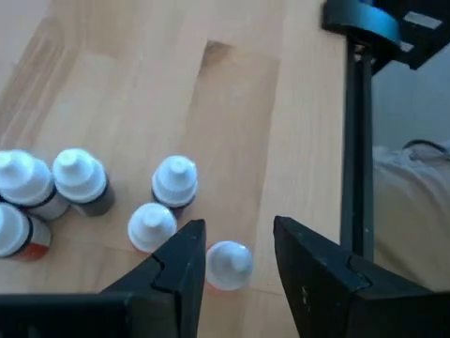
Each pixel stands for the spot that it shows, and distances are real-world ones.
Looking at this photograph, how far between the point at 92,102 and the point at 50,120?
0.074 feet

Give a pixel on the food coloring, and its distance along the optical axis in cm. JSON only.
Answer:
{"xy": [30, 192], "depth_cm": 10.2}

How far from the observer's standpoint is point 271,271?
0.476 ft

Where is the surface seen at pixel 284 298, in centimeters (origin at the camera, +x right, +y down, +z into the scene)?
(2.8, 6.0, 14.2)

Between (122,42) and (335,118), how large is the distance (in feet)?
0.437

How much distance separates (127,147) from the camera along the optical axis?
0.152 m

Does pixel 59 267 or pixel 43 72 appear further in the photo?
pixel 43 72

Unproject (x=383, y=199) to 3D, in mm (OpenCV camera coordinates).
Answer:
(229, 44, 448)

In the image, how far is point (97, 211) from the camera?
0.130 metres

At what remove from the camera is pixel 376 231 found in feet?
1.417

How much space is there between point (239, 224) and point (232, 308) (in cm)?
3.8

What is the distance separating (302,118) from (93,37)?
0.130 m

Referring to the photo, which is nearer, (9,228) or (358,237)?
(9,228)

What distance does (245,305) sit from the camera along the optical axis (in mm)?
137

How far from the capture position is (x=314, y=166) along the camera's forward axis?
17.1cm

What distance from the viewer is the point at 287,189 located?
163mm

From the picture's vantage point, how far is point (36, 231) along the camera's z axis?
0.365 ft
